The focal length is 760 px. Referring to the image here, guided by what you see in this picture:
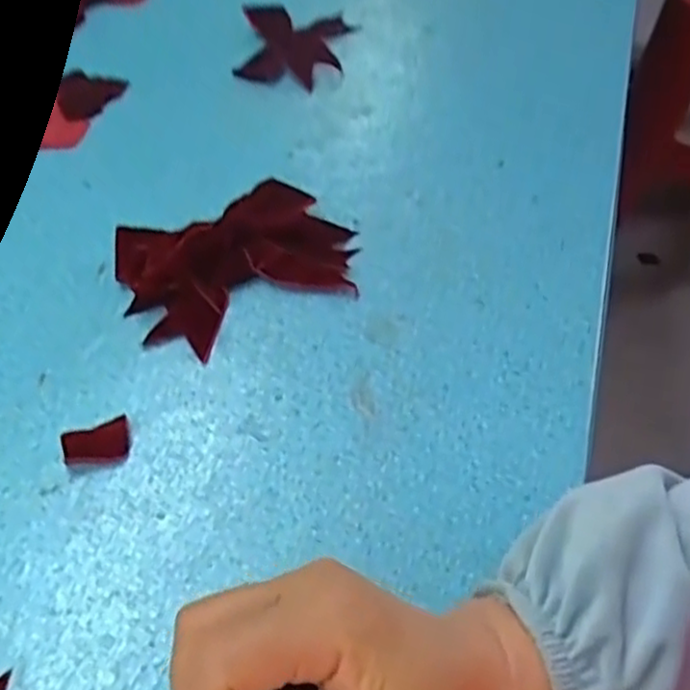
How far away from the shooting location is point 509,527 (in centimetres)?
36.8

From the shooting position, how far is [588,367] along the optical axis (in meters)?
0.44

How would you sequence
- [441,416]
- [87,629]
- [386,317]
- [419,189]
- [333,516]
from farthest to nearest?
[419,189] > [386,317] > [441,416] > [333,516] > [87,629]

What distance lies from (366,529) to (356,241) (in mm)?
211

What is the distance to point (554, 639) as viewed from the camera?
0.28m

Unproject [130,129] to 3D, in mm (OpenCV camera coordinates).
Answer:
(-167, -168, 589)

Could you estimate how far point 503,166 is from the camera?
1.833 feet

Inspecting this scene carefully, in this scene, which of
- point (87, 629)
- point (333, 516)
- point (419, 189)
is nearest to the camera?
point (87, 629)

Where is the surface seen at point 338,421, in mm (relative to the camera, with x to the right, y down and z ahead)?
(-4, 41, 411)

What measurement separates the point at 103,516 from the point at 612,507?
0.24 m

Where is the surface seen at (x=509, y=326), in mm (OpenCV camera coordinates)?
(98, -11, 453)

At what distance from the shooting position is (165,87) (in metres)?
0.62

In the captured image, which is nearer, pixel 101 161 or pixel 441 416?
pixel 441 416

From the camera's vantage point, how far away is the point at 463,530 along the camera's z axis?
0.37m

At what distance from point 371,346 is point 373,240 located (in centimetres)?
9.5

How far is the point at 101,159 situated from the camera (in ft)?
1.85

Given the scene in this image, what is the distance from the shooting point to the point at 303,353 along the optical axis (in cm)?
44.1

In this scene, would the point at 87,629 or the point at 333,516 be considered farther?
the point at 333,516

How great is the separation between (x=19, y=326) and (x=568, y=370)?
0.32m

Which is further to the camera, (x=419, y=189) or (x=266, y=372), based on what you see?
(x=419, y=189)

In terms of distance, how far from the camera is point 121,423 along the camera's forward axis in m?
0.41

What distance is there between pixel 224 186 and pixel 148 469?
0.24m

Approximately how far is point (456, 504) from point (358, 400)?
0.261 ft
